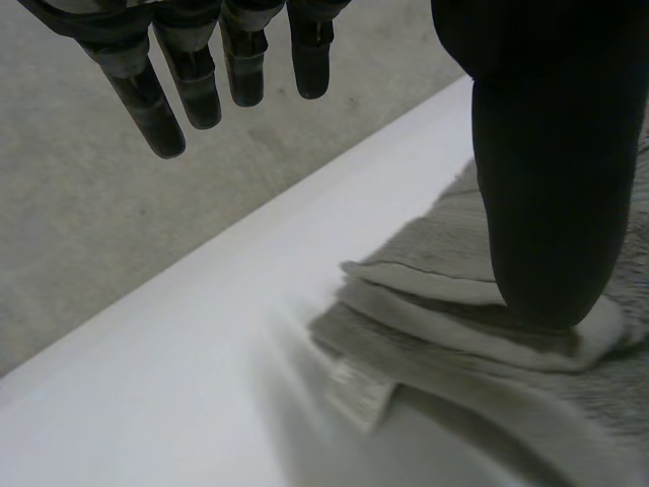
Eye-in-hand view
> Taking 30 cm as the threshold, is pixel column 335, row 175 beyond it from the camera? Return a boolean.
True
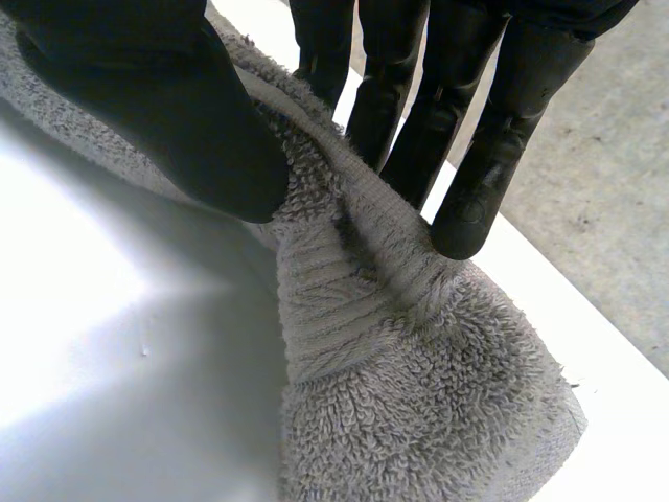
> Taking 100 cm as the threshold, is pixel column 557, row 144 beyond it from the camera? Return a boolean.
False
